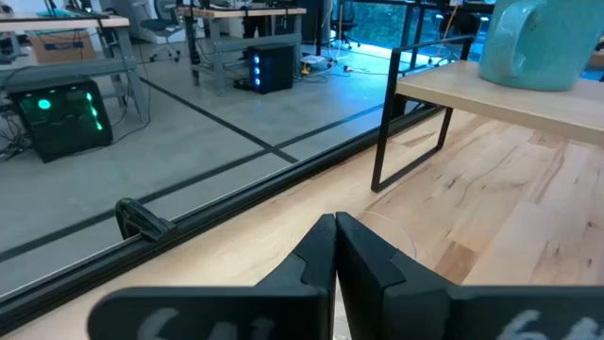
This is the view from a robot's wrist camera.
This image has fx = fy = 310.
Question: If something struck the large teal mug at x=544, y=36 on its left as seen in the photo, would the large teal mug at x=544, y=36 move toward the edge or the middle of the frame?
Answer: the edge

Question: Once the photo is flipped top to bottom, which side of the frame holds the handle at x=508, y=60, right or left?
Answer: right

